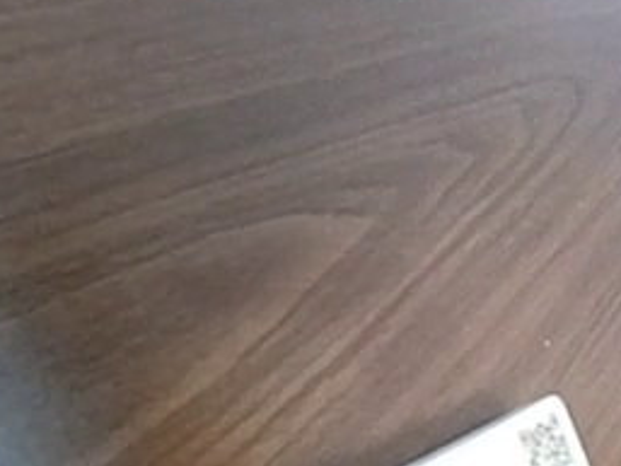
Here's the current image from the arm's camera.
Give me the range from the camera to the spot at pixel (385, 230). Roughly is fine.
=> 11 inches
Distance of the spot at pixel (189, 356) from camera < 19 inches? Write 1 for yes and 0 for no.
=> 1
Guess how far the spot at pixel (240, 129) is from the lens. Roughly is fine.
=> 10 inches
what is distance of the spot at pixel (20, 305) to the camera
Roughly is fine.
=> 7 inches
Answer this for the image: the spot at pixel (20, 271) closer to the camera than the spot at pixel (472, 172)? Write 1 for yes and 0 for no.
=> 1
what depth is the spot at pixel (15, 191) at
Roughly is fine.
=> 8 inches
